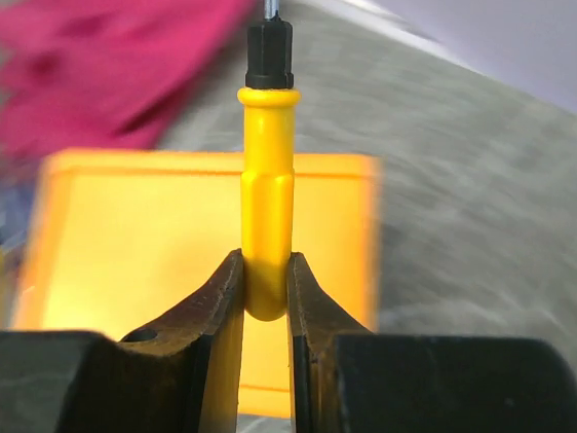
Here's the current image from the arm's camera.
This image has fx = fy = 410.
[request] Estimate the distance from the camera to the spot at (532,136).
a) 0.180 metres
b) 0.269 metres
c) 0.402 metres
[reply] c)
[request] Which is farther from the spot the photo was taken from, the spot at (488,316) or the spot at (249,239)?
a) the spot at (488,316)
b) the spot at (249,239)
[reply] a)
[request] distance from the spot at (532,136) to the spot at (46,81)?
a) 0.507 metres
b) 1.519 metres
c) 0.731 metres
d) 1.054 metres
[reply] a)
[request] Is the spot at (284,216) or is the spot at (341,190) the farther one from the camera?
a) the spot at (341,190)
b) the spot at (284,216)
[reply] a)
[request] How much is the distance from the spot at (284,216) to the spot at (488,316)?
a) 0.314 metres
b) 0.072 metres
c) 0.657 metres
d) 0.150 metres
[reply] a)
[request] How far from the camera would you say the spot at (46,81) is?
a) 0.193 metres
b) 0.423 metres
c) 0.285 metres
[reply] b)
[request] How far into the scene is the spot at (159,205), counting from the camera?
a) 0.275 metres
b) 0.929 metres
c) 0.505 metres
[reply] a)
